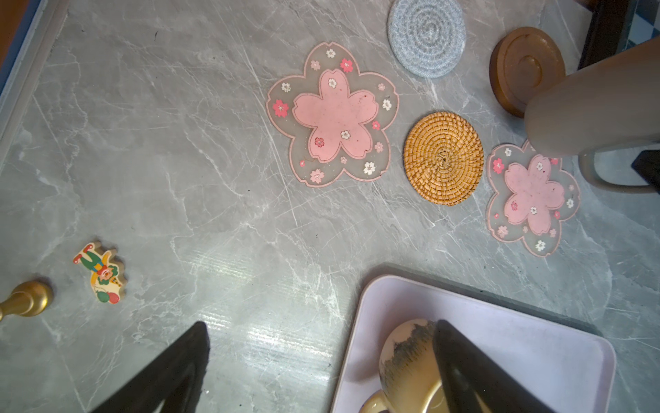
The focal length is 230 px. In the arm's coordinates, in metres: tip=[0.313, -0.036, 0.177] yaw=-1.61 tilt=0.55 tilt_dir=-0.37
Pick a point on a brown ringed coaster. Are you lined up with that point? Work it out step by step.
Brown ringed coaster: pixel (524, 67)
Where the gripper would land: (294, 259)
Offset right in the image ~ 0.301 m
Offset up in the image ~ 0.227 m
Image right, in the arm's axes = (cos(yaw), sin(yaw)) = (cos(-1.61), sin(-1.61)) = (-0.039, -0.999)
Image up, in the arm's axes = (-sin(yaw), cos(yaw)) = (0.999, -0.039)
Move = offset right * image right + offset up * image up = 0.301 * (-0.039, -0.999) + 0.227 * (0.999, -0.039) = (0.215, -0.310) m
Target = tip + move = (0.313, -0.036) + (0.215, -0.310) = (0.528, -0.346) m
Distance to move = sqrt(0.215**2 + (-0.310)**2) = 0.377 m
Lined up (within 0.02 m)? 0.377 >= 0.02, so no
